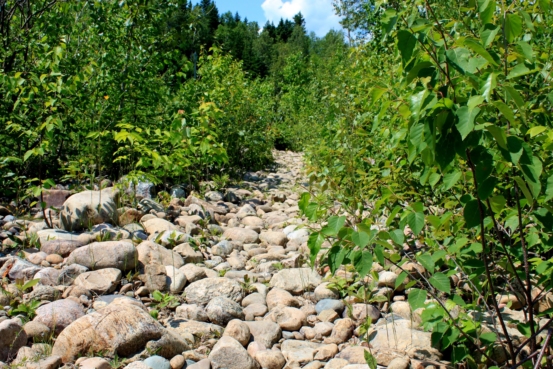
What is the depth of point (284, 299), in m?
2.807
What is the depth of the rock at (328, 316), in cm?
263.9
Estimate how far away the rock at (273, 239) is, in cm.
411.3
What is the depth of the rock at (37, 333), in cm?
203.9
